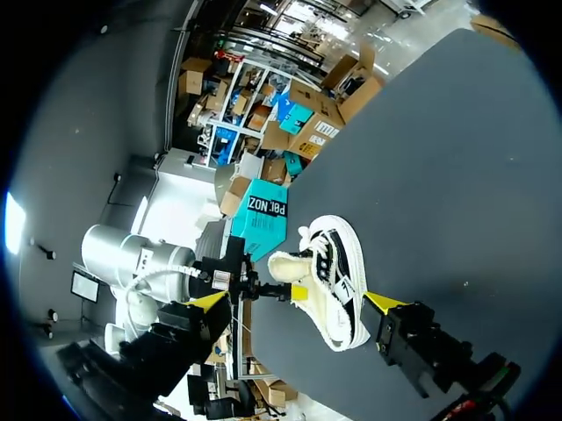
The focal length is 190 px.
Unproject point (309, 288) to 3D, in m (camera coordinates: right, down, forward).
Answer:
(0.028, 0.111, 0.307)

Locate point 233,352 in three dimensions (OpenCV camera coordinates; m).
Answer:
(-0.468, 0.997, 1.131)

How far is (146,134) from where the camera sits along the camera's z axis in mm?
2254

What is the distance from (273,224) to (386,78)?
1.80 meters

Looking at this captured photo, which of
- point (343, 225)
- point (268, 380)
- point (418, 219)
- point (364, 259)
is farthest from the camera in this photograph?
point (268, 380)

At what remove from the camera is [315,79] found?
1934 millimetres

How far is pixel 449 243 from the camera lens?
169mm

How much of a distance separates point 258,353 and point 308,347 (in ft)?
1.27

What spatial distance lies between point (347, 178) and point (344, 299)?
10.43 inches

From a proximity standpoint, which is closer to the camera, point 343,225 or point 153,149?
point 343,225

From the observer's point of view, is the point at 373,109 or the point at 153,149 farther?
the point at 153,149

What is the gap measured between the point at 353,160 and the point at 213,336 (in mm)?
417

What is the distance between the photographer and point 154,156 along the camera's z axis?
2833mm

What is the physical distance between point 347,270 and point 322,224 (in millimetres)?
110

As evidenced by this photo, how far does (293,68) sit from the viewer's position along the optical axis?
1.81 meters

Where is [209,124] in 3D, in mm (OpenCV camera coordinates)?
(-1383, -1637, 2500)

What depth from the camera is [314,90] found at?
1350 mm

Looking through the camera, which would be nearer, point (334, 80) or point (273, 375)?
point (273, 375)

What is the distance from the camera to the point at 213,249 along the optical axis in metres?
2.95

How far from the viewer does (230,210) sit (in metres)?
1.97

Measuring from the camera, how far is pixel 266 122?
245.2 centimetres

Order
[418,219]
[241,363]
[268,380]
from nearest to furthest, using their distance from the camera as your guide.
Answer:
1. [418,219]
2. [241,363]
3. [268,380]

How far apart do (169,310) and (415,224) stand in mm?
286
